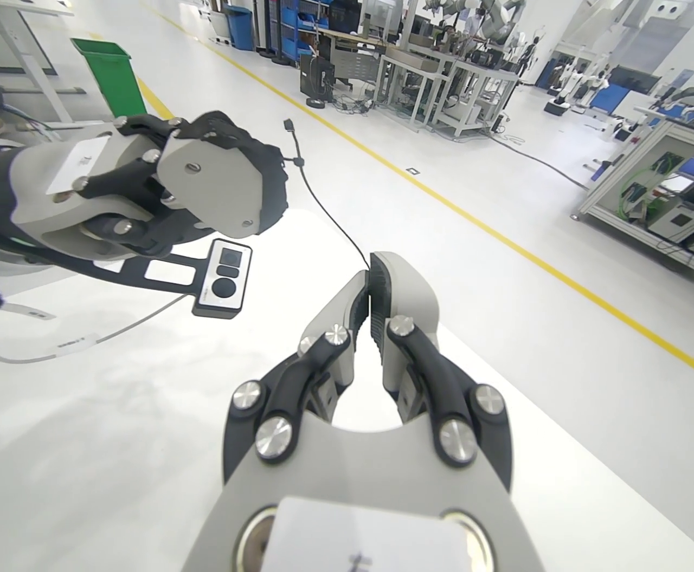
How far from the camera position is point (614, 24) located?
13.705 ft

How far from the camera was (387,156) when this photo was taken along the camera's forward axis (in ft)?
8.575

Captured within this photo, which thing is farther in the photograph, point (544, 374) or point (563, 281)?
point (563, 281)

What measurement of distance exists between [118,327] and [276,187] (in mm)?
379

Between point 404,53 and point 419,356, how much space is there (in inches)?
166.02

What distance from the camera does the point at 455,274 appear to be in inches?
63.98

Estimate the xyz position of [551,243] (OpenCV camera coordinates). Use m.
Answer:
(1.624, -0.212, 2.132)

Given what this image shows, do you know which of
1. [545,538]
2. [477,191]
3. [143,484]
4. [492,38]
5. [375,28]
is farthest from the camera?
[375,28]

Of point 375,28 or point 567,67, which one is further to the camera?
point 567,67

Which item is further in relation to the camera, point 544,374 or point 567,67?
point 567,67

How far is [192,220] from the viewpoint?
0.411 feet

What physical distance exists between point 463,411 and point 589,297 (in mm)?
2317

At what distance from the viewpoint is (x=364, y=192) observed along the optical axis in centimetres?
205.5

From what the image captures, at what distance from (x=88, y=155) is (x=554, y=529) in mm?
552

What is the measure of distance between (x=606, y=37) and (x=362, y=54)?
15.070ft

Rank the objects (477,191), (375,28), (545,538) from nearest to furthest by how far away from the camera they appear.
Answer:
(545,538) < (477,191) < (375,28)

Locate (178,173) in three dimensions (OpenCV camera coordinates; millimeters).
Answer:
(-82, -41, 105)

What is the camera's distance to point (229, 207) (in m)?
0.127

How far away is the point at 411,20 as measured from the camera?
3274 mm

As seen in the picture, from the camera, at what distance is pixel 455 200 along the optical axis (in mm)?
2294

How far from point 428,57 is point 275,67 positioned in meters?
2.428

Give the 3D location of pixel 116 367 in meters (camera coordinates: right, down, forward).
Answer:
(-0.315, 0.126, 0.304)

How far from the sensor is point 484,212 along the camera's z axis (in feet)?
7.389
